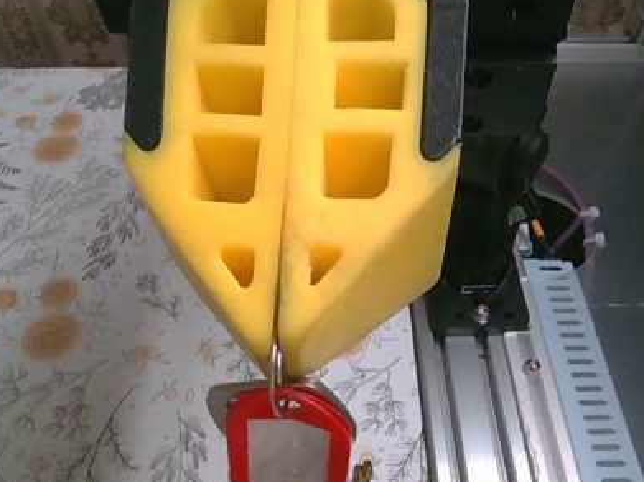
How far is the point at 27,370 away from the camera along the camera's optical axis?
1.432 ft

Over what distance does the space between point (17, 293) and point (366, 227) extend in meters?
0.458

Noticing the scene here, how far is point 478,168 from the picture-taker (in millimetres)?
404

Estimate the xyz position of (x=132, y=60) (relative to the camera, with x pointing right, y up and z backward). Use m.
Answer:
(-0.029, 0.027, -0.101)

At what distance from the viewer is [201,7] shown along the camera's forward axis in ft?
0.332

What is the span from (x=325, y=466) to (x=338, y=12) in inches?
2.86

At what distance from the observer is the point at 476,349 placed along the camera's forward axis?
445 millimetres

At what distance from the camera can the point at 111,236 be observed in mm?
524

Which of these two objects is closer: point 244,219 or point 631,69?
point 244,219

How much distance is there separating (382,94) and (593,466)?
35.8 centimetres

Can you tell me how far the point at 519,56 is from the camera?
0.465 ft

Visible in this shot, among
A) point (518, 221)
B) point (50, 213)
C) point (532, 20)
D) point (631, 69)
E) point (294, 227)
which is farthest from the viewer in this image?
point (631, 69)

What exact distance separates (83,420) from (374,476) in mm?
190

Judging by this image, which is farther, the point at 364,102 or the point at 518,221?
the point at 518,221

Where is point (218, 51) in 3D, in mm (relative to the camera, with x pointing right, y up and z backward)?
(-15, 28, -99)

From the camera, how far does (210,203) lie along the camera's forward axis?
95 mm

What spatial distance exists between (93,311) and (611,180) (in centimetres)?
44.7

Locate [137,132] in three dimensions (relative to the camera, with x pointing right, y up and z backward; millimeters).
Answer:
(-27, 16, -98)

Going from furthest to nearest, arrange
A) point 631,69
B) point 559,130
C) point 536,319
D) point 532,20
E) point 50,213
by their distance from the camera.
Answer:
point 631,69 → point 559,130 → point 50,213 → point 536,319 → point 532,20

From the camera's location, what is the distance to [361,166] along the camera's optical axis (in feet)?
0.329

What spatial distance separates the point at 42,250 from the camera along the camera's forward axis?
51.5cm

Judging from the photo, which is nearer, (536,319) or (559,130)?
(536,319)

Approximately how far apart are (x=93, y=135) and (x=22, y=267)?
165 mm
